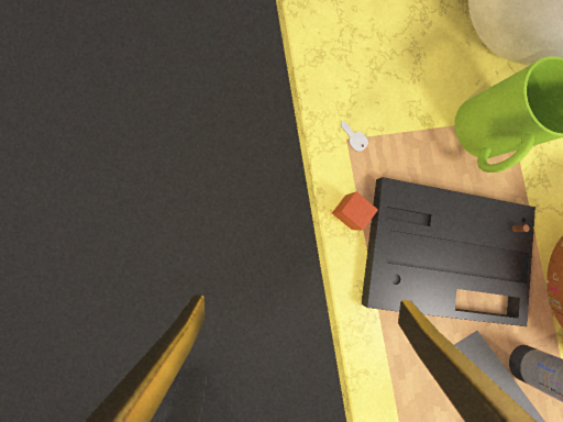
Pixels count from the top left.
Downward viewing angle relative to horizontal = 80 degrees
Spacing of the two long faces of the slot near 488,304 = 2.5 centimeters
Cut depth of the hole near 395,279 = 0.3 centimeters
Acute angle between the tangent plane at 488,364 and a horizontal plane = 25 degrees
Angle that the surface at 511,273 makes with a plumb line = 90 degrees
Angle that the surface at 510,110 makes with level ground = 90 degrees
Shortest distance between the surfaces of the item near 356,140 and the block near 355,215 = 5.5 centimeters
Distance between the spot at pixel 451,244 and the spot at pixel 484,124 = 14.4 centimeters
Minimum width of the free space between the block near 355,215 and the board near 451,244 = 0.9 centimeters
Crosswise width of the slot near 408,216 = 1.5 centimeters
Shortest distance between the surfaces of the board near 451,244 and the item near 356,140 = 3.9 centimeters
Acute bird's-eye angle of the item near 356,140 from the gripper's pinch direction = 47 degrees
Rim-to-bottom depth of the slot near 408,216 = 0.5 centimeters
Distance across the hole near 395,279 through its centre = 1.2 centimeters
